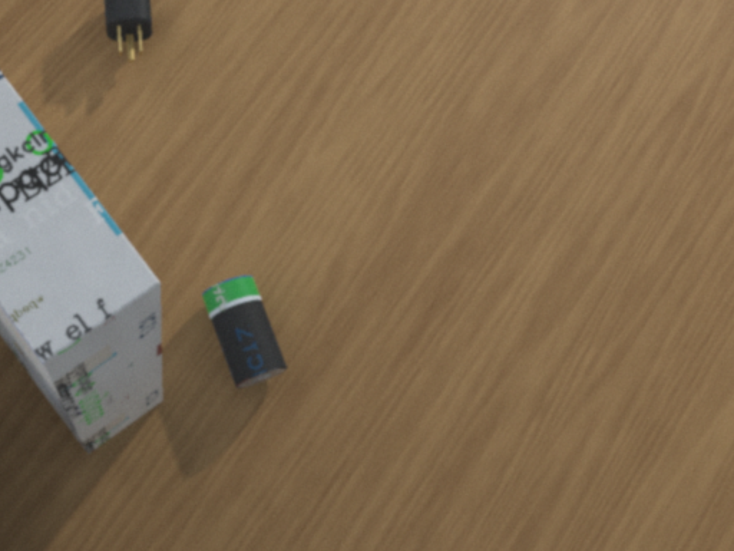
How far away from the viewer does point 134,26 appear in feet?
2.553

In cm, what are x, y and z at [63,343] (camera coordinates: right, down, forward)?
(-11.5, 2.6, 46.4)

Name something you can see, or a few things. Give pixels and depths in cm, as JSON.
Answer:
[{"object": "charger", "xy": [128, 15], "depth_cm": 76.9}, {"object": "battery", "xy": [244, 330], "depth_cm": 72.7}]

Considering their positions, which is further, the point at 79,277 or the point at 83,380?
the point at 83,380

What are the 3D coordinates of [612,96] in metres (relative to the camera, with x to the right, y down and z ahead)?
(0.171, -0.124, 0.845)

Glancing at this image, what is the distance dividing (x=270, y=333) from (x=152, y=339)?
0.587ft

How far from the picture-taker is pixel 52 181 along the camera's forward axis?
18.89 inches

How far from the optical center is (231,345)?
28.67 inches

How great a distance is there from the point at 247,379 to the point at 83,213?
0.860ft

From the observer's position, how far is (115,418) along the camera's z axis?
680 mm

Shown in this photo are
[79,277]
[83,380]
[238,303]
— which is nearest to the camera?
[79,277]

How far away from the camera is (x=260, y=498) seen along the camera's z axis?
735mm

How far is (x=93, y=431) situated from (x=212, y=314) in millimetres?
107

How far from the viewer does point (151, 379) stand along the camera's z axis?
25.58 inches

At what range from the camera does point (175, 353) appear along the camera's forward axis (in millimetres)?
750

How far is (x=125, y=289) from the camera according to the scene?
0.473 m

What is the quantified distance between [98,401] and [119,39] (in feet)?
0.892
